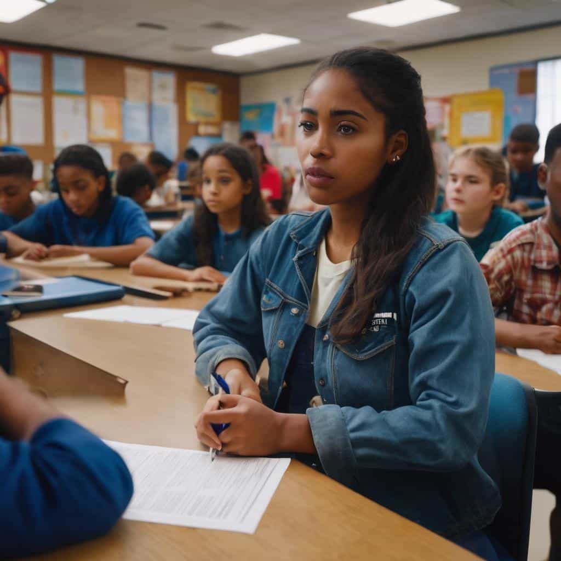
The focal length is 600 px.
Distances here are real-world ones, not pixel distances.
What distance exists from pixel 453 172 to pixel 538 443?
5.20 ft

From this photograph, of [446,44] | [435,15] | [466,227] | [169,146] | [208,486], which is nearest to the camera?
[208,486]

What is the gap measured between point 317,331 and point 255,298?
0.21 metres

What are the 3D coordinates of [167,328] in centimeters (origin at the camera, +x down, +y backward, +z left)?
(13, -161, 30)

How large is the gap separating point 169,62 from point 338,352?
7878 mm

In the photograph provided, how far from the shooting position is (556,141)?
1556 mm

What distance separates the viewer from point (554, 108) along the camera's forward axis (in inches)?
235

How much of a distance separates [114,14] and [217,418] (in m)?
5.65

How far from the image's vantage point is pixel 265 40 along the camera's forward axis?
262 inches

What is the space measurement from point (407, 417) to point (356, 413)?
2.8 inches

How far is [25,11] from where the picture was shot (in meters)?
5.45

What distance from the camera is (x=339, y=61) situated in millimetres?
978

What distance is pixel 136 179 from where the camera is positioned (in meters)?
4.14

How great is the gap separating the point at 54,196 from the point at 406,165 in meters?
5.53

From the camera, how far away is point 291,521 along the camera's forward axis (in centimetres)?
70

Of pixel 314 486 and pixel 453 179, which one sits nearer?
pixel 314 486

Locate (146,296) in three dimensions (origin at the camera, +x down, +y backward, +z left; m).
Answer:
(0.05, -2.05, 0.46)

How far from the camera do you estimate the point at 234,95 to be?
9.11 meters

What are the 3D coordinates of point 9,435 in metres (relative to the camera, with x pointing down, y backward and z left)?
(0.15, -0.60, 0.27)

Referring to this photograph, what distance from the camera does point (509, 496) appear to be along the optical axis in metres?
0.97

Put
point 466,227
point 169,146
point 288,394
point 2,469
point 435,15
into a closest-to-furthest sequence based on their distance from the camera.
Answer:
point 2,469
point 288,394
point 466,227
point 435,15
point 169,146

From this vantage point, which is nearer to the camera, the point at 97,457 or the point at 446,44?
the point at 97,457
